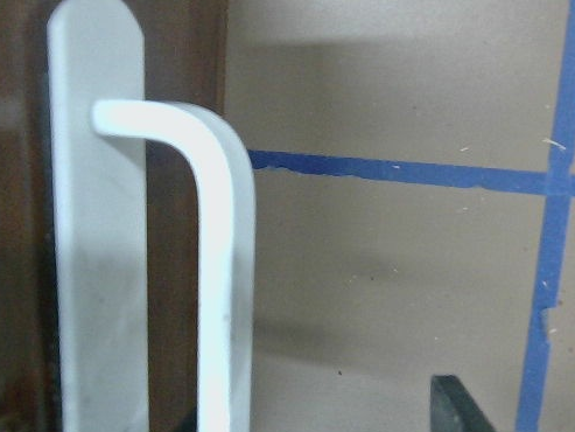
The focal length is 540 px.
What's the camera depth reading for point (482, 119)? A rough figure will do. 24 centimeters.
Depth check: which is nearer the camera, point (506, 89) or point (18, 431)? Point (18, 431).
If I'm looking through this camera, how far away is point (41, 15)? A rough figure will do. 12 centimeters.
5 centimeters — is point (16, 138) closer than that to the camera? Nope.
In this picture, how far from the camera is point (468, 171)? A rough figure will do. 24 centimeters.
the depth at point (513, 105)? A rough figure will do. 23 centimeters.
